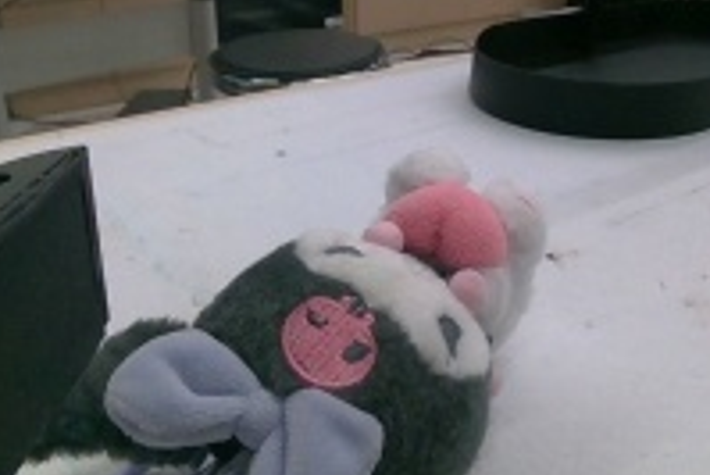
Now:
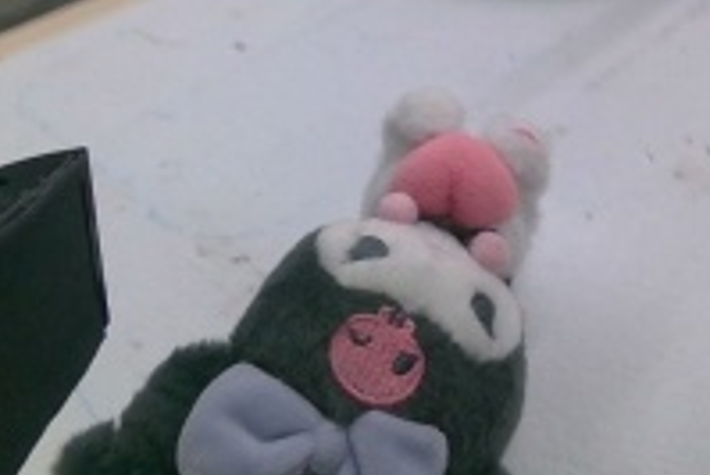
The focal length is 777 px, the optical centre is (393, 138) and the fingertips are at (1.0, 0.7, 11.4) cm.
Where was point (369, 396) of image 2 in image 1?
[313, 376]
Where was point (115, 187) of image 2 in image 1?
[130, 242]
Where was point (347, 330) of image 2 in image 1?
[306, 310]
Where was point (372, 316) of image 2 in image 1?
[333, 302]
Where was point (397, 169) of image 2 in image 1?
[392, 207]
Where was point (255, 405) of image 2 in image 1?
[196, 358]
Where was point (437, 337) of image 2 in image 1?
[393, 333]
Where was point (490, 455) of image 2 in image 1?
out of view
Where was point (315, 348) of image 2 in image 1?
[269, 319]
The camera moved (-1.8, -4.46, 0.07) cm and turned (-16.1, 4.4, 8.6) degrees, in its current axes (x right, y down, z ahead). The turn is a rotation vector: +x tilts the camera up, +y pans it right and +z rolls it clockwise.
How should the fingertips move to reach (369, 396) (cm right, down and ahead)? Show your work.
Match in image 1: (313, 376)
Lens distortion: small
With the camera's turn undone = (313, 376) rotated by (16.1, -4.4, -8.6) degrees = (276, 166)
Shift in y = 166 − 396 = -230 px
Pixels from centre = 166 − 138 = 28 px
Depth = (focal length × move down − pixels from centre × move ahead) ÷ shift = (777 × (-4.46) − 28 × 0.07) ÷ (-230) = (-3465.42 − 1.96) ÷ (-230) = -3467.38 ÷ (-230) = 15.1 cm
Right of the camera = (x − centre x) × depth ÷ focal length = (369 − 393) × 15.1 ÷ 777 = -0.5 cm
Down from the camera = (y − centre y) × depth ÷ focal length = (396 − 138) × 15.1 ÷ 777 = 5.0 cm
From the fingertips = (right, down, depth) − fingertips = (-0.5, 5.0, 15.1) − (1.0, 0.7, 11.4) = (-1.5, 4.3, 3.7) cm
Between the fingers? no
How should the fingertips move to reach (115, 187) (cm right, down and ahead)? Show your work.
Match in image 1: (130, 242)
Lens distortion: small
With the camera's turn undone = (130, 242) rotated by (16.1, -4.4, -8.6) degrees = (66, 67)
Shift in y = 67 − 187 = -120 px
Pixels from centre = 67 − 138 = -71 px
Depth = (focal length × move down − pixels from centre × move ahead) ÷ shift = (777 × (-4.46) − (-71) × 0.07) ÷ (-120) = (-3465.42 − (-4.97)) ÷ (-120) = -3460.45 ÷ (-120) = 28.8 cm
Right of the camera = (x − centre x) × depth ÷ focal length = (115 − 393) × 28.8 ÷ 777 = -10.3 cm
Down from the camera = (y − centre y) × depth ÷ focal length = (187 − 138) × 28.8 ÷ 777 = 1.8 cm
From the fingertips = (right, down, depth) − fingertips = (-10.3, 1.8, 28.8) − (1.0, 0.7, 11.4) = (-11.3, 1.1, 17.4) cm
Between the fingers? no
